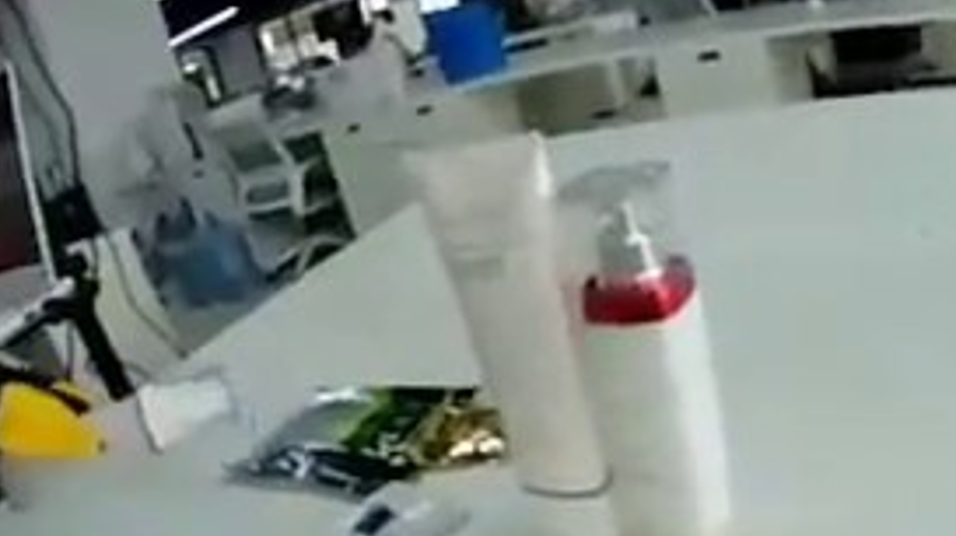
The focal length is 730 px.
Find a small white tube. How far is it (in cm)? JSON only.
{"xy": [485, 190], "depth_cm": 26.8}
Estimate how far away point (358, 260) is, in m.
0.879
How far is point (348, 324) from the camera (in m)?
0.686
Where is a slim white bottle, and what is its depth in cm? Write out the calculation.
Pixel: (649, 366)
Endpoints: (584, 380), (712, 359)
Apparent size = sqrt((712 - 584)^2 + (380 - 359)^2) = 130 px
Actual size: about 4.9 cm
Distance from the camera = focal length * actual size / apparent size = 730 * 4.9 / 130 = 27.5 cm
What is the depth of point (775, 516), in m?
0.309
